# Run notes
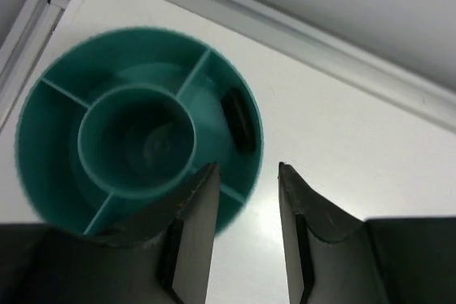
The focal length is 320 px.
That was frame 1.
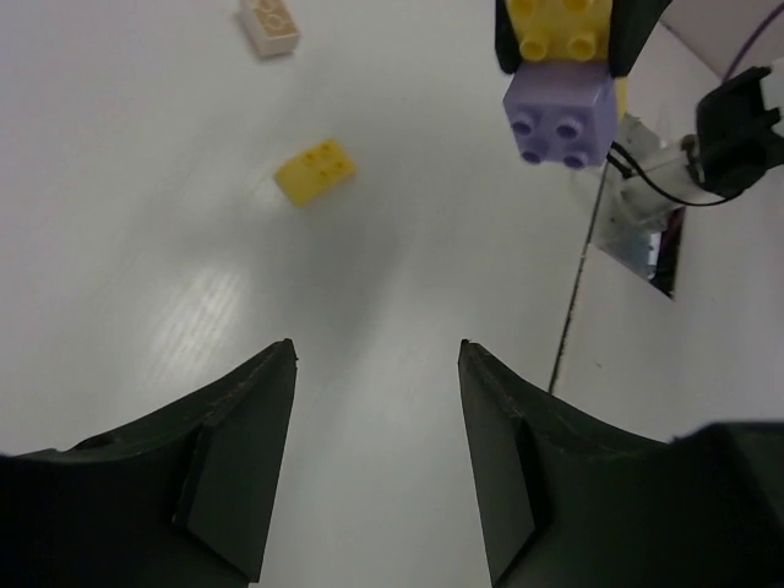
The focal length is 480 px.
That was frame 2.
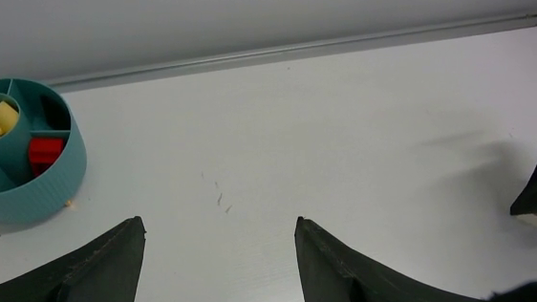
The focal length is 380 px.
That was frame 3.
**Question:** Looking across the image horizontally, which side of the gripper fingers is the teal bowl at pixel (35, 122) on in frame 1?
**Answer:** Left

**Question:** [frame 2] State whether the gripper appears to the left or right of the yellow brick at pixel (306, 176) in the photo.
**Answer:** Right

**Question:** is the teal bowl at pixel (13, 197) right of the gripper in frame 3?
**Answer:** Nope

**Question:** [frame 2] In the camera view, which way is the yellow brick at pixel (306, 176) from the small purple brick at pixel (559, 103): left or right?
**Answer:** Left

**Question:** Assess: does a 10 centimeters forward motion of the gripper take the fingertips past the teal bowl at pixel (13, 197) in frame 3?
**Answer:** Nope

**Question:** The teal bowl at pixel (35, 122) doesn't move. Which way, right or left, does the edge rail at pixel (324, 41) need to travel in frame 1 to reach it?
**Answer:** Left

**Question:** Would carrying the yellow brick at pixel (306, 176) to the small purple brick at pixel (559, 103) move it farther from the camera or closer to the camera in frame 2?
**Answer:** Closer

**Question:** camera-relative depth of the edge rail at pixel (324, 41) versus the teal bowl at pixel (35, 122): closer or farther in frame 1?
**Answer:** Farther

